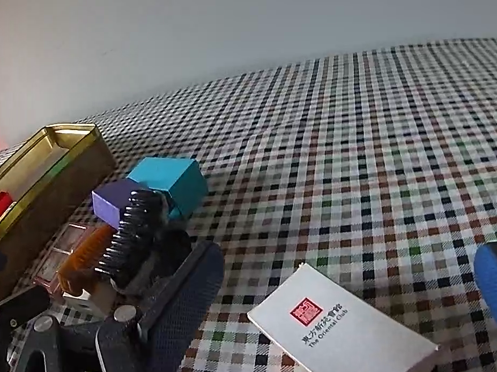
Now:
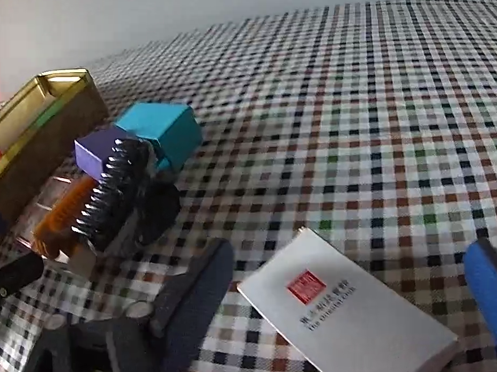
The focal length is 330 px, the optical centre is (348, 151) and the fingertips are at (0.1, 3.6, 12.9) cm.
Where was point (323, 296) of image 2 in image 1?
[321, 318]
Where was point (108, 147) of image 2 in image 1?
[124, 198]
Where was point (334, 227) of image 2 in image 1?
[330, 263]
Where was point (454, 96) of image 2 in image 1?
[435, 138]
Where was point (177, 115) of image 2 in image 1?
[184, 168]
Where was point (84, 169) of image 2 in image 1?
[101, 217]
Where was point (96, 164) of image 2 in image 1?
[114, 213]
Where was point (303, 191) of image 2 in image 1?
[302, 234]
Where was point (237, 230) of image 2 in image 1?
[244, 269]
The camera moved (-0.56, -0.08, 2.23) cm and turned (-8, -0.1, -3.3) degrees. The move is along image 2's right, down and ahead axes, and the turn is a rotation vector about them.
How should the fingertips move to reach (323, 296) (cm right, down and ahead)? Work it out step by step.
In image 1: (321, 318)
Lens distortion: too large to triangulate
Estimated depth: about 10.5 cm
Right of the camera: about -0.8 cm
Down from the camera: about 4.9 cm
From the fingertips = (right, down, depth) - fingertips = (-0.8, 4.9, 10.5) - (0.1, 3.6, 12.9) = (-0.9, 1.3, -2.4) cm
Would the fingertips close on that exact spot? maybe
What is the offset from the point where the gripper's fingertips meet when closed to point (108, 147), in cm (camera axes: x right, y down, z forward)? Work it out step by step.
In image 1: (124, 198)
Lens distortion: too large to triangulate
Estimated depth: about 15.5 cm
Right of the camera: about -14.0 cm
Down from the camera: about -0.2 cm
From the fingertips = (right, down, depth) - fingertips = (-14.0, -0.2, 15.5) - (0.1, 3.6, 12.9) = (-14.1, -3.8, 2.6) cm
Would the fingertips close on that exact spot? no
